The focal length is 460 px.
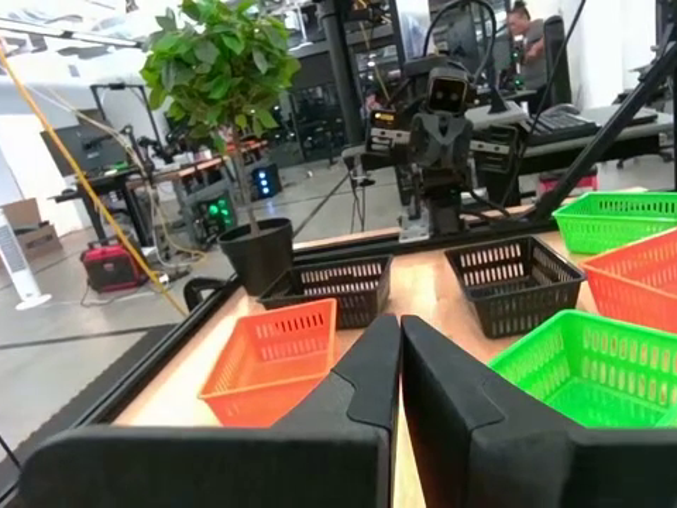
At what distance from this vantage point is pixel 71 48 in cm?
446.6

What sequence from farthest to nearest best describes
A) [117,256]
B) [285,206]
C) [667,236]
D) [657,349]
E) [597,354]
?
[285,206] → [117,256] → [667,236] → [597,354] → [657,349]

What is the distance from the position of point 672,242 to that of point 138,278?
3913 millimetres

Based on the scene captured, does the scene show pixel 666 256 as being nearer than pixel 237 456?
No

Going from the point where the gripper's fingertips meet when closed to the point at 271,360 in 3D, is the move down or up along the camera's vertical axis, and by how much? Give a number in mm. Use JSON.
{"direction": "down", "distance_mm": 99}

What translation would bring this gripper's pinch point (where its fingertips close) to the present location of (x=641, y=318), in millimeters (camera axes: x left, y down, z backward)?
(-250, 36, -277)

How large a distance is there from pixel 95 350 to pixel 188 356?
2.606m

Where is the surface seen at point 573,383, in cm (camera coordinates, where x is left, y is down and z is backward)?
(-19.2, 10.5, -36.3)

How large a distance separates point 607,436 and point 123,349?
3025 mm

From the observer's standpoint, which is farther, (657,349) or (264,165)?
(264,165)

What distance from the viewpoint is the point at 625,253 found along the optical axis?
0.454 m

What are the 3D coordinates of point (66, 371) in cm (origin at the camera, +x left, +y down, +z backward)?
(152.1, 66.1, -259.0)

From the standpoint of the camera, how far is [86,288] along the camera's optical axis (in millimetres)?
4188

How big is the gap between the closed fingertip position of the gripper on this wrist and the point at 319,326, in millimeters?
399

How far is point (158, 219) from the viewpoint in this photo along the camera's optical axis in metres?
3.908

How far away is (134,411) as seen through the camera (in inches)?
19.15

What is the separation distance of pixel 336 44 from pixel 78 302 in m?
3.581

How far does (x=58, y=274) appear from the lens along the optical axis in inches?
192.12

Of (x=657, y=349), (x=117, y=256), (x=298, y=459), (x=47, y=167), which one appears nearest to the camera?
(x=298, y=459)

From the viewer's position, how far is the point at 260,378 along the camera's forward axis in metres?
0.485

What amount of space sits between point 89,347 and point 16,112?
3.451 meters

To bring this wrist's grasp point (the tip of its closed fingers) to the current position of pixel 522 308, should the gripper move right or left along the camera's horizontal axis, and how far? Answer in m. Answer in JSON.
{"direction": "right", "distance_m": 0.167}

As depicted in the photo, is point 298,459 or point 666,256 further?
point 666,256

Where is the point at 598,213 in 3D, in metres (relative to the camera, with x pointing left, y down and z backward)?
(-0.378, -0.058, -0.648)

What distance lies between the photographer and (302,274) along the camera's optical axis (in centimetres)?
63.5

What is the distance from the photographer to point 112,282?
383.6 centimetres

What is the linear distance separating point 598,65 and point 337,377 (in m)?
4.074
